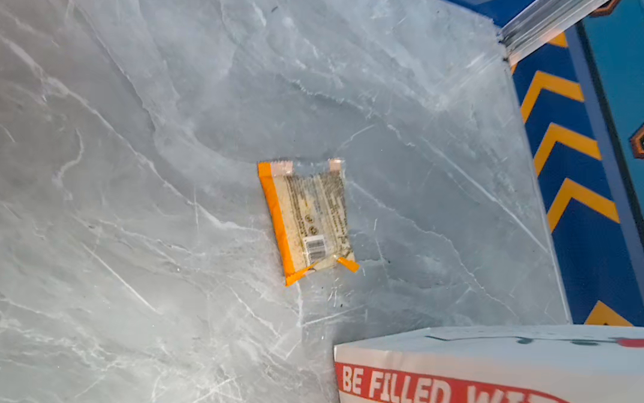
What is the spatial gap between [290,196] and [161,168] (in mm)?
104

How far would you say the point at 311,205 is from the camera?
0.34 metres

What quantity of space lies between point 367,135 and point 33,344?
327mm

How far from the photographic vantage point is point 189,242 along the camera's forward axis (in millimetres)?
300

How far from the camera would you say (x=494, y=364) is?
0.637 feet

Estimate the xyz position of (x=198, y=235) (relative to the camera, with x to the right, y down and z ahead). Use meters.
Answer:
(-0.096, 0.026, 0.305)

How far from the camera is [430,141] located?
0.47 metres

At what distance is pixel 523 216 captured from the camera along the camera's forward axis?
1.714ft

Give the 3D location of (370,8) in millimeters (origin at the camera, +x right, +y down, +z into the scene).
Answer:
(55, -210, 489)

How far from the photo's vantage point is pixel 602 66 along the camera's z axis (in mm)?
576

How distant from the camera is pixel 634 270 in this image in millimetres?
527

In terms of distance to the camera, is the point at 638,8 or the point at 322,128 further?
the point at 638,8

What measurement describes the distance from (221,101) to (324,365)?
22.6 centimetres

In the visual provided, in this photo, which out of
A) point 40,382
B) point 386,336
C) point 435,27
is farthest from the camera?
point 435,27

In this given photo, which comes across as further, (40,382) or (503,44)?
(503,44)

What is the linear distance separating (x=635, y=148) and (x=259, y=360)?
0.54 metres

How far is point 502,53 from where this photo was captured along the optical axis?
639 millimetres

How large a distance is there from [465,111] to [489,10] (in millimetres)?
205

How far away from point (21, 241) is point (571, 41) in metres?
0.70

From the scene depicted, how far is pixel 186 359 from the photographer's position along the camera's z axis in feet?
0.90

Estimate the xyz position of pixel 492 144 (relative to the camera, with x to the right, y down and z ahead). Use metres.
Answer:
(0.218, -0.066, 0.533)

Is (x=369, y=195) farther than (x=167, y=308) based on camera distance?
Yes

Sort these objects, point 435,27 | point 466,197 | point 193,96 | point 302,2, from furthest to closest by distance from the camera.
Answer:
1. point 435,27
2. point 466,197
3. point 302,2
4. point 193,96
